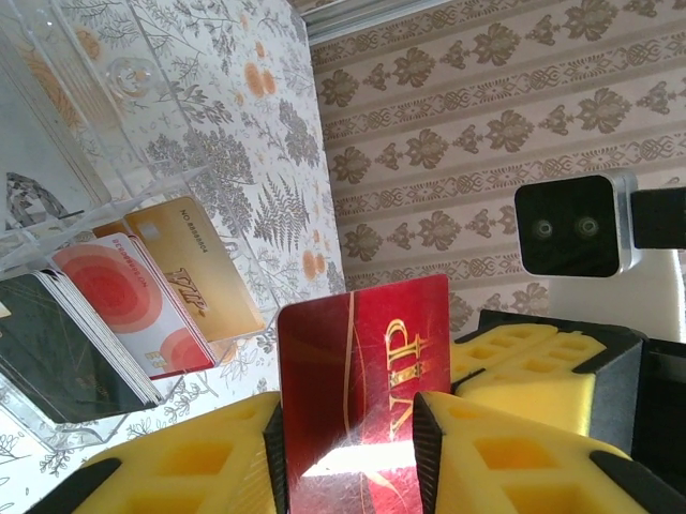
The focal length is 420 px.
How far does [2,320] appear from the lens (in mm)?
178

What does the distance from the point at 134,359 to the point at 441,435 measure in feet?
0.671

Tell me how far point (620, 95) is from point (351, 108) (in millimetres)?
420

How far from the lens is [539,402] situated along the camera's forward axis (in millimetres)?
112

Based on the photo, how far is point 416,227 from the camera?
72.0 cm

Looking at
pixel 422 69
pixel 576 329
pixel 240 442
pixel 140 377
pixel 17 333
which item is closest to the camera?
pixel 240 442

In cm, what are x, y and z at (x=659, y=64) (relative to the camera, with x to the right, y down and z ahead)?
(44.8, -27.6, 59.1)

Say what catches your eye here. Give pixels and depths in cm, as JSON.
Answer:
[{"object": "gold card", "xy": [198, 268], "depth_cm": 21.7}, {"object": "black card", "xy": [48, 354], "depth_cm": 18.9}, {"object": "red card", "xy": [359, 374], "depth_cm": 9.3}, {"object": "red-and-white card", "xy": [123, 311], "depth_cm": 20.7}]

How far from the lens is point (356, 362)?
92 millimetres

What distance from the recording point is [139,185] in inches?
11.74

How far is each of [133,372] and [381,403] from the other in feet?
0.510

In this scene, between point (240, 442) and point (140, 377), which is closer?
point (240, 442)

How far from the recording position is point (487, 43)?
2.187 feet

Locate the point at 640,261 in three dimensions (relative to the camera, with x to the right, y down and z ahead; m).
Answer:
(0.117, 0.002, 0.164)

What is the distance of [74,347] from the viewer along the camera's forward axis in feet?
0.614

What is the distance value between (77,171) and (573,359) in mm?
194

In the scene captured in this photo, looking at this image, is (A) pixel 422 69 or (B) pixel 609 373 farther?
(A) pixel 422 69

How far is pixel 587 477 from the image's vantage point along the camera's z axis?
56 mm
